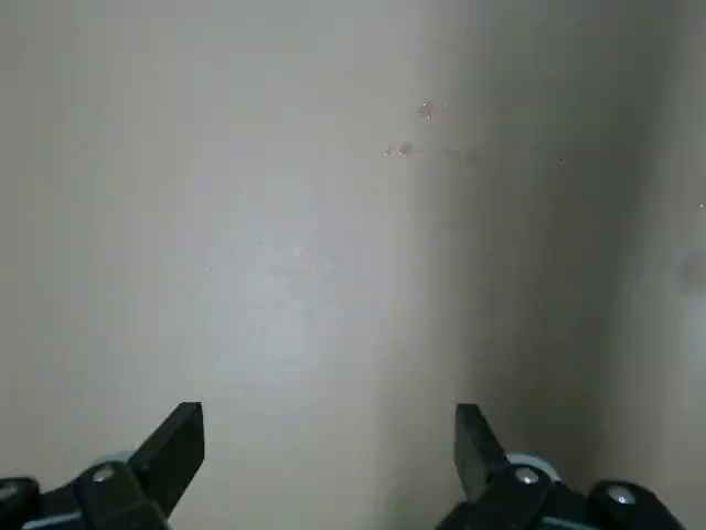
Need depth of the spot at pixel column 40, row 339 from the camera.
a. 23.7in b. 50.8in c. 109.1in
a
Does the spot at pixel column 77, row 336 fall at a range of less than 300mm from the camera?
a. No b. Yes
a
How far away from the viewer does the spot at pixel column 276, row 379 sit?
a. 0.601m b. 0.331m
a
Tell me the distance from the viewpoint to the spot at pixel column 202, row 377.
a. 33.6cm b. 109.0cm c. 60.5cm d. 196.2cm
c
